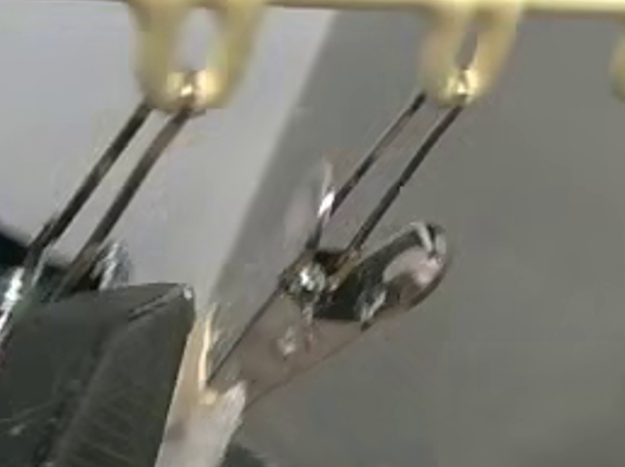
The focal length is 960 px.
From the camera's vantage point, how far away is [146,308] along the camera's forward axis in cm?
9.6

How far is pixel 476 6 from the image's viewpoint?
6.19 inches

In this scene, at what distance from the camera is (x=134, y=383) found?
9.0 centimetres

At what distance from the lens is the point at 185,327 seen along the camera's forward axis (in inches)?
4.52
